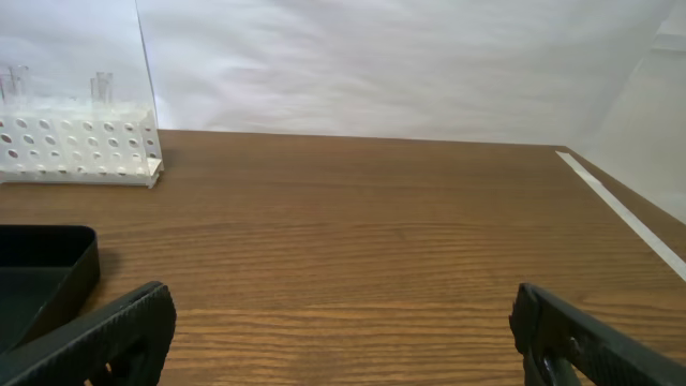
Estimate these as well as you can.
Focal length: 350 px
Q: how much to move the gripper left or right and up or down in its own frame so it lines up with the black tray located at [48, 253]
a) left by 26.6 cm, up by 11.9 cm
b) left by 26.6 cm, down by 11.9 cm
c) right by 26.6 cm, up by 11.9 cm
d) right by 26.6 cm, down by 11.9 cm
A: b
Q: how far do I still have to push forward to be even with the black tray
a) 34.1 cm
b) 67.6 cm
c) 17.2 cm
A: c
